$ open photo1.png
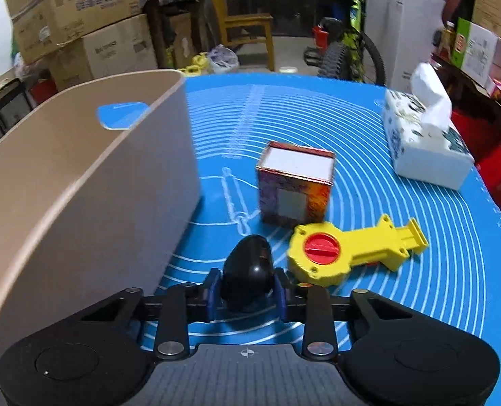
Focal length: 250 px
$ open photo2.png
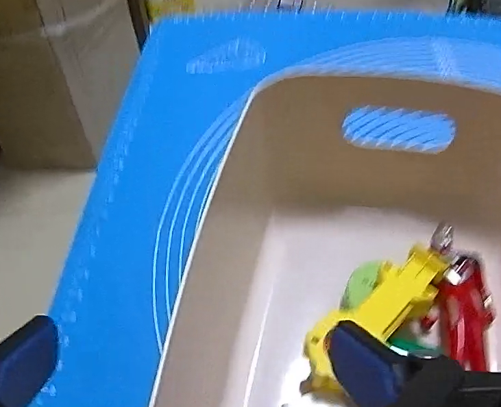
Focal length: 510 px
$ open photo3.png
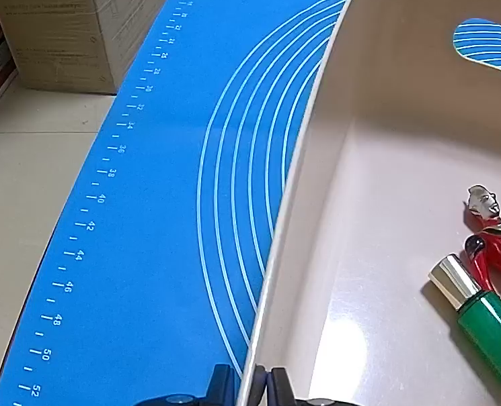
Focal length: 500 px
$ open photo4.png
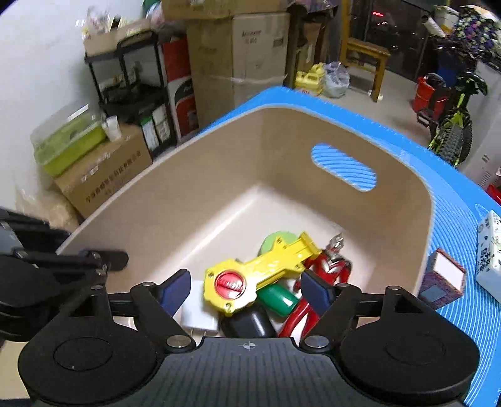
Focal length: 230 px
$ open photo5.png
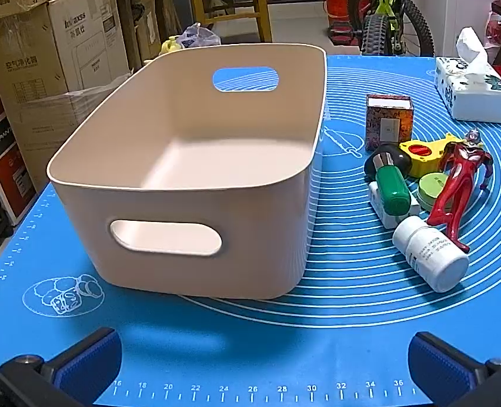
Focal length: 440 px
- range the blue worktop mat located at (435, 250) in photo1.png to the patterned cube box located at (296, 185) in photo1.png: 14 cm
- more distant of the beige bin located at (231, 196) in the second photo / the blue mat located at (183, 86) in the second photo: The blue mat
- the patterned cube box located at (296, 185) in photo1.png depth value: 17 cm
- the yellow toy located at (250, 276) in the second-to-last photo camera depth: 20 cm
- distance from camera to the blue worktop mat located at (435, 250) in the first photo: 18 cm
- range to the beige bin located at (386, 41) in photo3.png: 28 cm
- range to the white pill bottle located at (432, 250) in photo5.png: 31 cm
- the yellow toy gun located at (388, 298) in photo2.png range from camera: 29 cm
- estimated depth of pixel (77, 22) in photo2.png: 91 cm
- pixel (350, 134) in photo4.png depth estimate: 21 cm
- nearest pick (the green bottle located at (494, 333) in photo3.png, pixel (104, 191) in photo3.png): The green bottle located at (494, 333) in photo3.png
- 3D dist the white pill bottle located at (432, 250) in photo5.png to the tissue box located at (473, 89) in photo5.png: 32 cm
